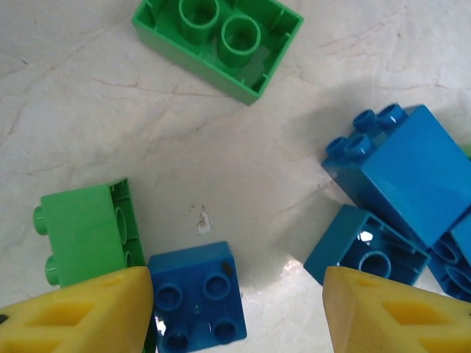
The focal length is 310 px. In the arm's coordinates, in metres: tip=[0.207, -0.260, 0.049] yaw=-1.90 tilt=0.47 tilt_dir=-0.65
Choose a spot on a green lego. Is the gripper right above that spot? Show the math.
Green lego: pixel (216, 25)
Where the gripper would land: (230, 267)
Offset right in the image ≈ -0.004 m
Offset up in the image ≈ 0.084 m
Image right, in the arm's axes = (cos(yaw), sin(yaw)) = (cos(-1.90), sin(-1.90)) = (-0.323, -0.946)
Image up, in the arm's axes = (-sin(yaw), cos(yaw)) = (0.946, -0.323)
Move = offset right × image right + offset up × image up = -0.004 × (-0.323, -0.946) + 0.084 × (0.946, -0.323) = (0.081, -0.023) m
Goal = tip + move = (0.207, -0.260) + (0.081, -0.023) = (0.288, -0.283) m
Distance to move = √(0.081² + (-0.023)²) = 0.084 m
Lined up (within 0.02 m)? 0.084 ≥ 0.02, so no
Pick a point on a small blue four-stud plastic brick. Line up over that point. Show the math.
Small blue four-stud plastic brick: pixel (399, 167)
Where the gripper would land: (230, 267)
Offset right in the image ≈ 0.055 m
Offset up in the image ≈ 0.035 m
Image right, in the arm's axes = (cos(yaw), sin(yaw)) = (cos(-1.90), sin(-1.90)) = (-0.323, -0.946)
Image up, in the arm's axes = (-sin(yaw), cos(yaw)) = (0.946, -0.323)
Move = offset right × image right + offset up × image up = 0.055 × (-0.323, -0.946) + 0.035 × (0.946, -0.323) = (0.015, -0.063) m
Goal = tip + move = (0.207, -0.260) + (0.015, -0.063) = (0.222, -0.323) m
Distance to move = √(0.015² + (-0.063)²) = 0.065 m
Lined up to begin with (within 0.02 m)? 0.065 ≥ 0.02, so no
